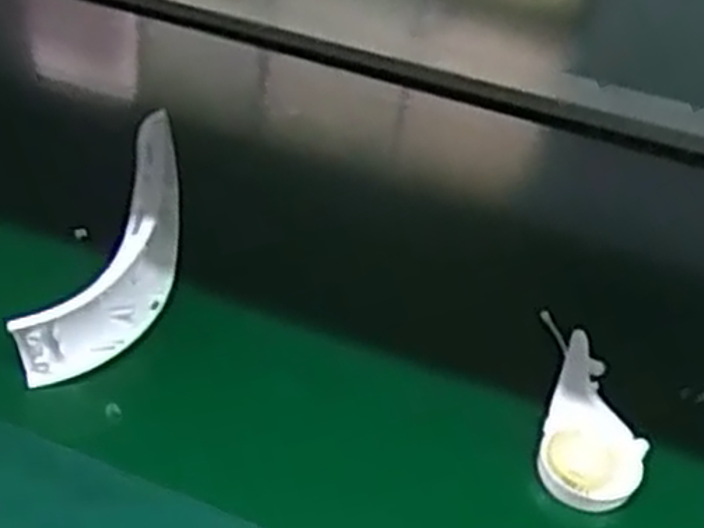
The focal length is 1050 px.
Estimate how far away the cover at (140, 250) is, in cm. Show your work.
Opposite edges: (177, 165), (29, 388)
Actual size ≈ 14.5 cm
Size in pixels = √((177 - 29)² + (388 - 165)²) = 268 px
Distance from the camera = focal length · actual size / size in pixels = 1050 · 14.5 / 268 = 56.8 cm
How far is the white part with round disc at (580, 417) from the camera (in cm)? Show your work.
Opposite edges: (585, 331), (580, 511)
Actual size ≈ 8.7 cm
Size in pixels = √((585 - 580)² + (511 - 331)²) = 180 px
Distance from the camera = focal length · actual size / size in pixels = 1050 · 8.7 / 180 = 50.8 cm
